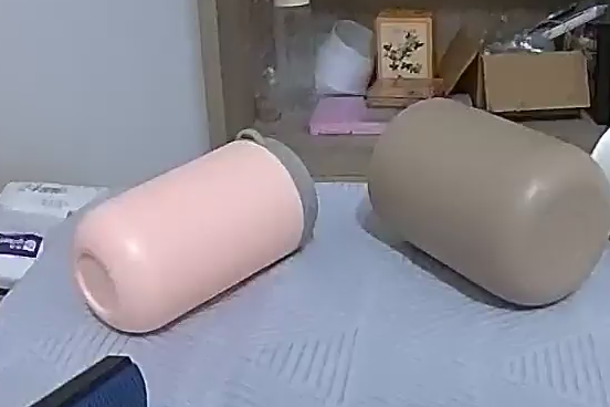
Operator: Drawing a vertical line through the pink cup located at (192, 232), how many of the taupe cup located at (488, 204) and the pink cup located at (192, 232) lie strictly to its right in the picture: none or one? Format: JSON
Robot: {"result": "one"}
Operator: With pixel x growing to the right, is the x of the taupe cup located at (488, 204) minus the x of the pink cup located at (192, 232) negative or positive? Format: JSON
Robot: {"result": "positive"}
